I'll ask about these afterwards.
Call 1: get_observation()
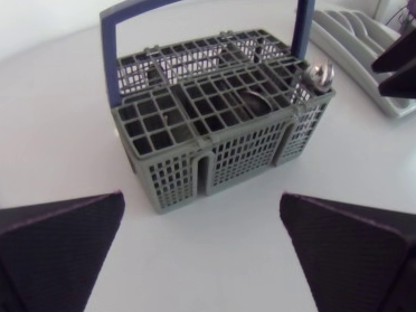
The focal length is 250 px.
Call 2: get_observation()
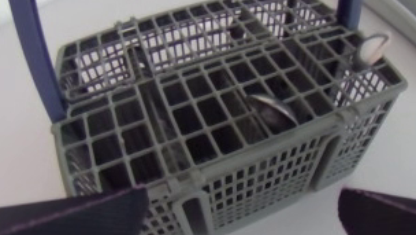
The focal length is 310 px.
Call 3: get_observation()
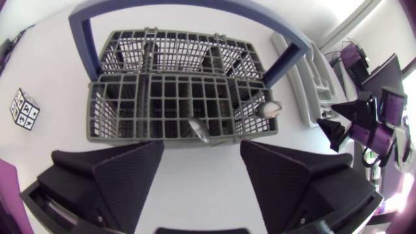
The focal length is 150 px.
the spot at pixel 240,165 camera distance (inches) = 10
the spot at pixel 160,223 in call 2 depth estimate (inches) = 7
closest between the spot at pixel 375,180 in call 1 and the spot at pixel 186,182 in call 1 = spot at pixel 186,182 in call 1
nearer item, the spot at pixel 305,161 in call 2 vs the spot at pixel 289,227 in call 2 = spot at pixel 305,161 in call 2
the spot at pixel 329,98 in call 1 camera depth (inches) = 9
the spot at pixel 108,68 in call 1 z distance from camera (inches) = 7
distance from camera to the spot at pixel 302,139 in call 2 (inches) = 7
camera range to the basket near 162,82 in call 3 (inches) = 6
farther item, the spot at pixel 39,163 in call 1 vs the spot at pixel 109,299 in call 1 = spot at pixel 39,163 in call 1
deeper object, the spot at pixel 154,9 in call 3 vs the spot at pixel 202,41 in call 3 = spot at pixel 154,9 in call 3
